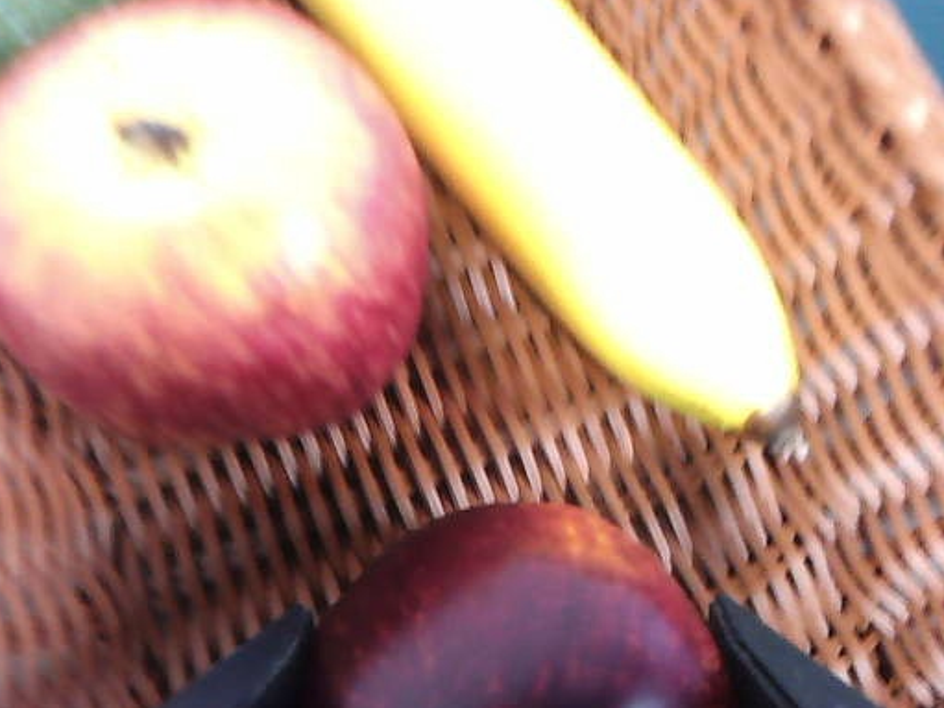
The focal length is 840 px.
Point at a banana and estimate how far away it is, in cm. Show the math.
Pixel: (558, 191)
Endpoints: (502, 250), (662, 120)
Apparent size = √((662 − 502)² + (250 − 120)²) = 206 px
Actual size ≈ 3.7 cm
Depth = focal length × actual size / apparent size = 840 × 3.7 / 206 = 15.1 cm
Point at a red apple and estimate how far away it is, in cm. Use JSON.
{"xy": [191, 209], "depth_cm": 11.2}
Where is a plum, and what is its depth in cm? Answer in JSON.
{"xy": [520, 690], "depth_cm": 9.6}
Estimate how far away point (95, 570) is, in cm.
15.7
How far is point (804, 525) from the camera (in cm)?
17.1
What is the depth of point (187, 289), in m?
0.112
